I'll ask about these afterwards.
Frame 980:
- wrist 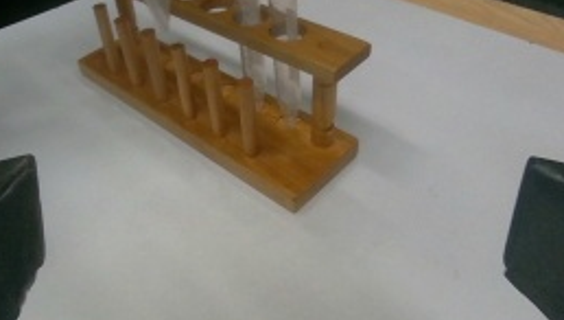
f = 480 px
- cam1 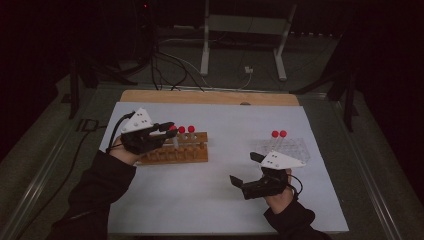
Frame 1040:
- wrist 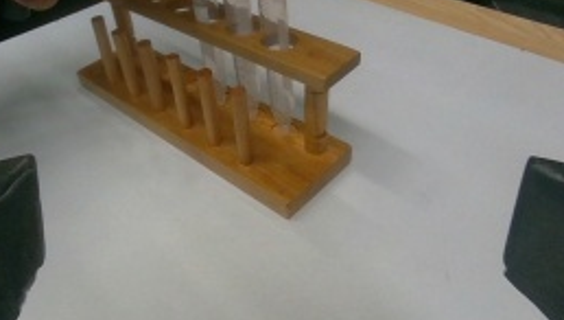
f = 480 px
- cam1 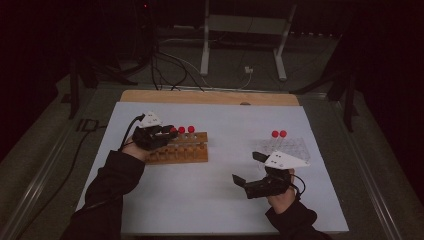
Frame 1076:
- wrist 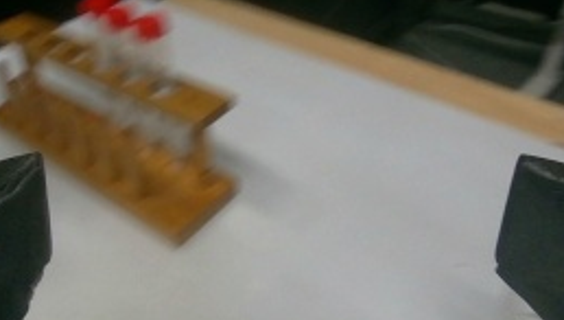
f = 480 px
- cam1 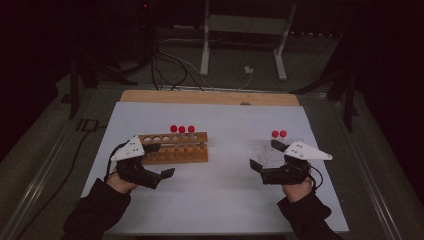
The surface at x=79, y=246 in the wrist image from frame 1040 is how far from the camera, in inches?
11.0 inches.
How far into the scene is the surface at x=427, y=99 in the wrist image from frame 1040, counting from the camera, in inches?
15.1 inches.
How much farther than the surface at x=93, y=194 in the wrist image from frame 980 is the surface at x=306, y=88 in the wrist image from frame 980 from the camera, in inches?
3.2 inches.
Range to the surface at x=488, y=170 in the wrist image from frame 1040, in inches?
12.9 inches.
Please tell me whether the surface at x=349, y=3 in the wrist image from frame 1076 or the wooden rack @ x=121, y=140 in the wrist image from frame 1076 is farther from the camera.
The surface at x=349, y=3 in the wrist image from frame 1076.
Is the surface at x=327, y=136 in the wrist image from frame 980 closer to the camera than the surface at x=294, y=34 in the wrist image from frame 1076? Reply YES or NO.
YES.
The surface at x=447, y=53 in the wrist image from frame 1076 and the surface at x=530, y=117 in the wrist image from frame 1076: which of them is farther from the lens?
The surface at x=447, y=53 in the wrist image from frame 1076.
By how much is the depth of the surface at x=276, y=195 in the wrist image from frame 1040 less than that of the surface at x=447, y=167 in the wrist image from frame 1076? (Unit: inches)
3.8 inches.
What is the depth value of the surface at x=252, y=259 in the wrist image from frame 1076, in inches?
12.2 inches.
